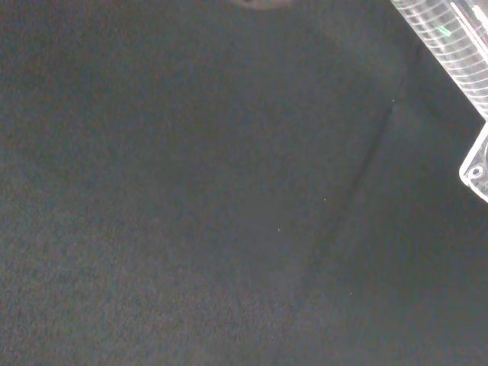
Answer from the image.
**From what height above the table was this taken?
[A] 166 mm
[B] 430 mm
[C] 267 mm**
C

